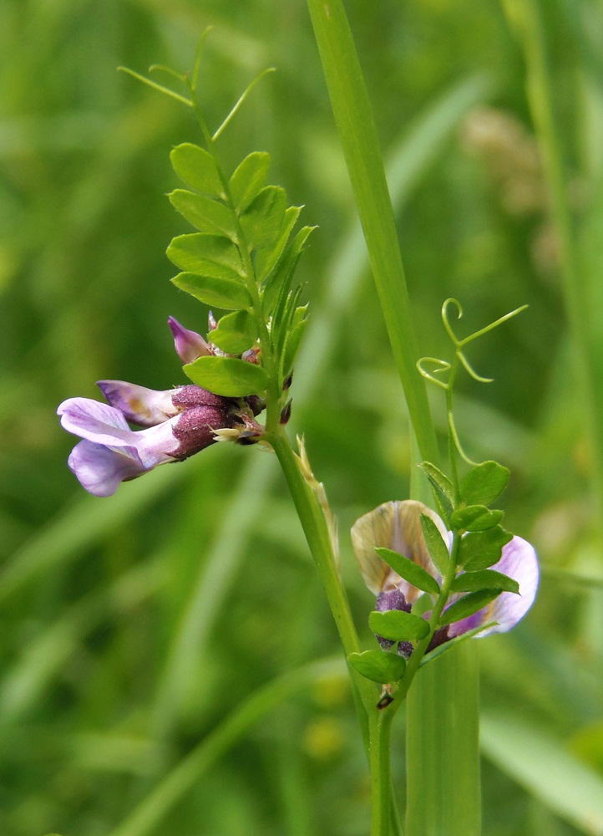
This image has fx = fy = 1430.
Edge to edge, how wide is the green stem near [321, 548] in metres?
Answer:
0.002 meters
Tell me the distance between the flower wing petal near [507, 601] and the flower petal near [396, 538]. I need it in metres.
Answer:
0.013 meters
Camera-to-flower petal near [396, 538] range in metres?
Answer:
0.140 meters
